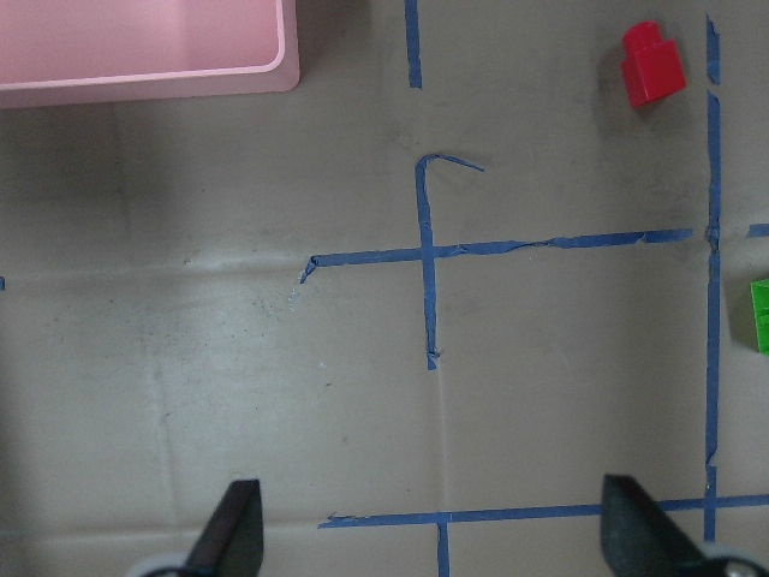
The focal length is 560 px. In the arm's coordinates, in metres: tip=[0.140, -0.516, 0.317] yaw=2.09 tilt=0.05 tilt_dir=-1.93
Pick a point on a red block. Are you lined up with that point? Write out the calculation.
Red block: pixel (653, 71)
Spot straight below the gripper: (414, 328)
Offset right in the picture ≈ 0.181 m
Offset up in the picture ≈ 0.197 m
Picture right, in the arm's axes = (cos(yaw), sin(yaw)) = (cos(2.09), sin(2.09)) = (-0.496, 0.868)
Picture up, in the arm's axes = (-sin(yaw), cos(yaw)) = (-0.868, -0.496)
Move = offset right * picture right + offset up * picture up = 0.181 * (-0.496, 0.868) + 0.197 * (-0.868, -0.496) = (-0.261, 0.059) m
New position = tip + move = (0.140, -0.516) + (-0.261, 0.059) = (-0.121, -0.457) m
Distance to move = sqrt((-0.261)^2 + 0.059^2) = 0.268 m
Lined up (within 0.02 m)? 0.268 >= 0.02, so no
